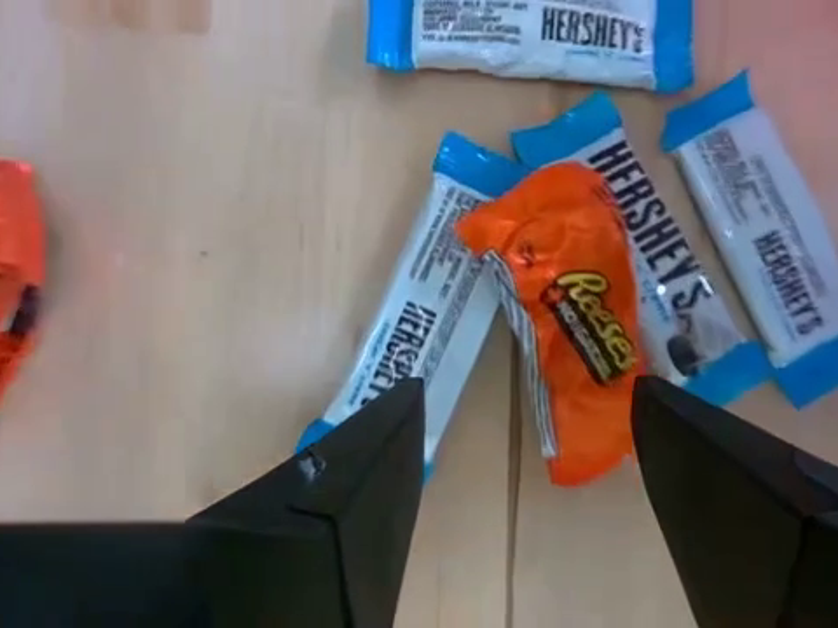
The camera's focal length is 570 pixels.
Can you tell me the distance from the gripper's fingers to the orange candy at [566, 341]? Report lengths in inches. 1.5
